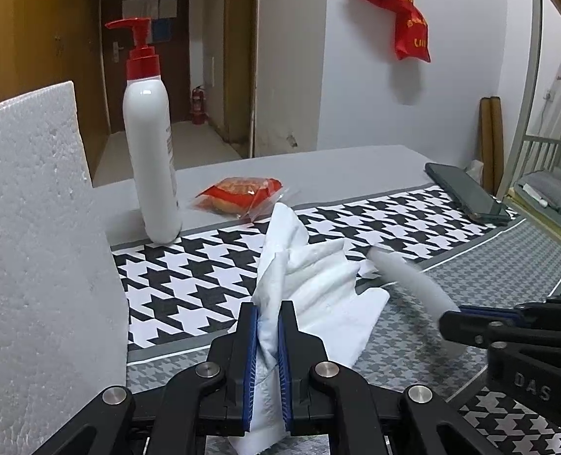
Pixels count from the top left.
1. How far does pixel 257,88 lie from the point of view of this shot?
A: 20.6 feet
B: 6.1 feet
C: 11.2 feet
B: 6.1 feet
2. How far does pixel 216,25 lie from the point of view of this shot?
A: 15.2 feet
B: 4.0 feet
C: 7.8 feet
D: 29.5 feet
C: 7.8 feet
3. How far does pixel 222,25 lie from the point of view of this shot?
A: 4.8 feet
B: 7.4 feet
B: 7.4 feet
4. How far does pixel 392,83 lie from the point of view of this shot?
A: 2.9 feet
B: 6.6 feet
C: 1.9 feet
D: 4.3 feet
D: 4.3 feet
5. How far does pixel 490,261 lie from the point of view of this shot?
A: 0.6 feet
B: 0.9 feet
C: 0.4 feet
B: 0.9 feet
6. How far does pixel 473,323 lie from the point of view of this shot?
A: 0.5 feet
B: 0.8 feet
A: 0.5 feet
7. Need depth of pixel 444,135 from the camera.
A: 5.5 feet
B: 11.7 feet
A: 5.5 feet
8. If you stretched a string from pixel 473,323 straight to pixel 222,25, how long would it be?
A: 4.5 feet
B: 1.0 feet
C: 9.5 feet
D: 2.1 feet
C: 9.5 feet
